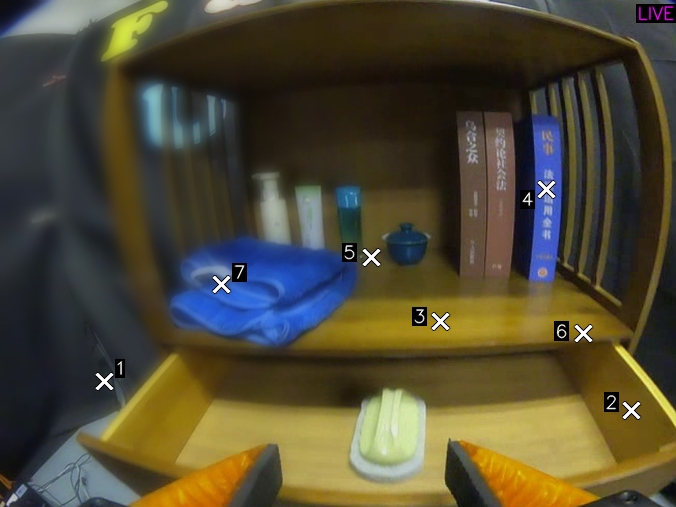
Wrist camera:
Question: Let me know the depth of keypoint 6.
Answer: 271 mm.

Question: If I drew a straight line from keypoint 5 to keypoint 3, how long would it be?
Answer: 260 mm.

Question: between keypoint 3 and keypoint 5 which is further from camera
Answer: Keypoint 5.

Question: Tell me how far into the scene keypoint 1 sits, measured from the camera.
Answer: 1160 mm.

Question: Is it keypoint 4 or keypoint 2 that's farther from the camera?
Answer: Keypoint 4.

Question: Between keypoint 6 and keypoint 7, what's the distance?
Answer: 399 mm.

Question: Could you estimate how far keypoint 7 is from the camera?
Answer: 373 mm.

